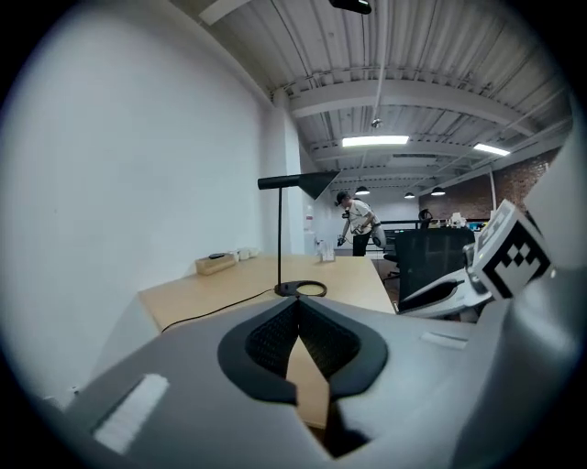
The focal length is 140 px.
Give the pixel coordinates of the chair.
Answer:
(432, 252)

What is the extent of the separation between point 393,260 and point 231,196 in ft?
7.22

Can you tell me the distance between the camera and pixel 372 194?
4.43 m

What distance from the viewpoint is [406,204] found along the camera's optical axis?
4.06 metres

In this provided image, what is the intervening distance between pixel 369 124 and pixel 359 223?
2.11 meters

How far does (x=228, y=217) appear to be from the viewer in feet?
3.43

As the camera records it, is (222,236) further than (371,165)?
No

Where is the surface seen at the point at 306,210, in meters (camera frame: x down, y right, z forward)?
(-0.356, 0.218, 2.350)

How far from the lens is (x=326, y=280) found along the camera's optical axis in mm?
619

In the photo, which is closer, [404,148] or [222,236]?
[222,236]

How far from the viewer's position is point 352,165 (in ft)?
13.76

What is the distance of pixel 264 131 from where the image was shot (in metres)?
1.49

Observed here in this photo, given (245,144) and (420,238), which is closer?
(420,238)

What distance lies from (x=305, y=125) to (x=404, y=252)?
2816mm

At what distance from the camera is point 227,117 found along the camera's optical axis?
94.3cm

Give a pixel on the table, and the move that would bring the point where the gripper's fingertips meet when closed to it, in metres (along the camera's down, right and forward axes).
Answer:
[229,291], offset (0.206, -0.281, 0.421)

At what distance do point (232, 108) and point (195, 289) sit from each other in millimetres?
1474

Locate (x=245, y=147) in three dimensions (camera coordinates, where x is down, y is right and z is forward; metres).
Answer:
(-0.809, -0.473, 1.191)

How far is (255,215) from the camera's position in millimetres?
1371
